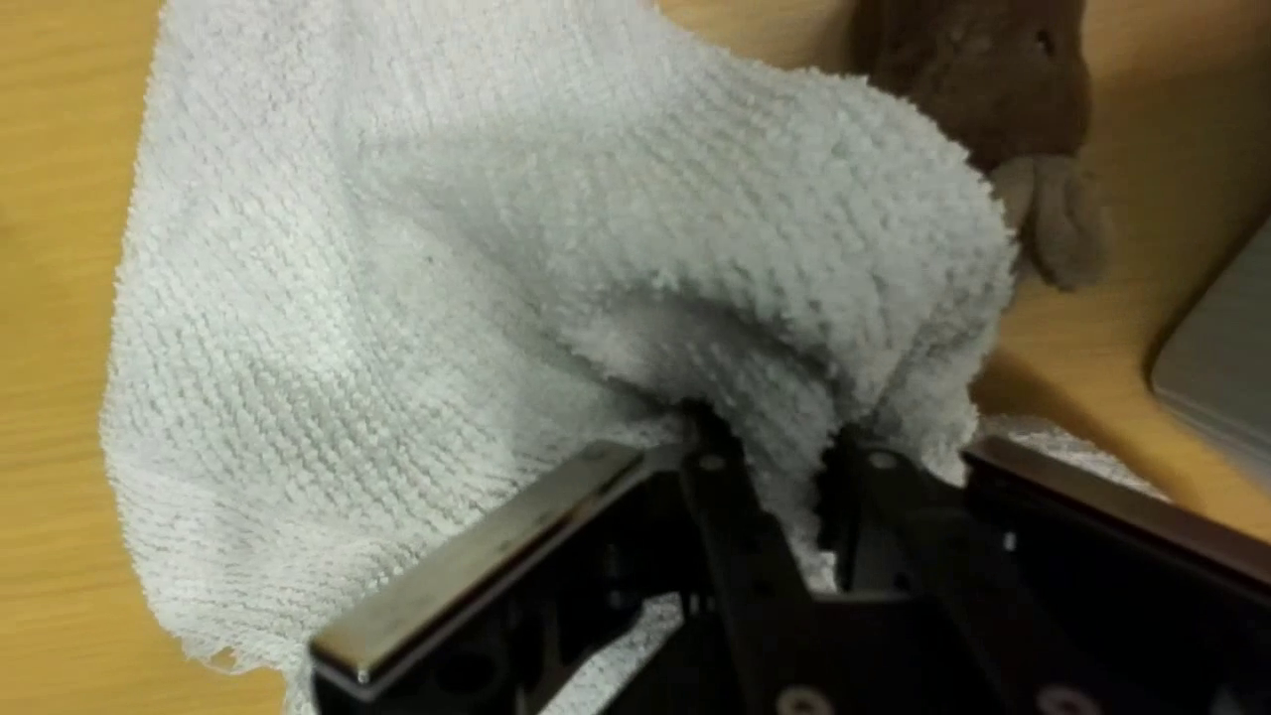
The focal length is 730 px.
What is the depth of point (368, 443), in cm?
16.5
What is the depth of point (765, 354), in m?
0.138
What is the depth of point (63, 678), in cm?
24.8
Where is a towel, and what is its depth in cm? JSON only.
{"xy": [412, 271], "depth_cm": 16.4}
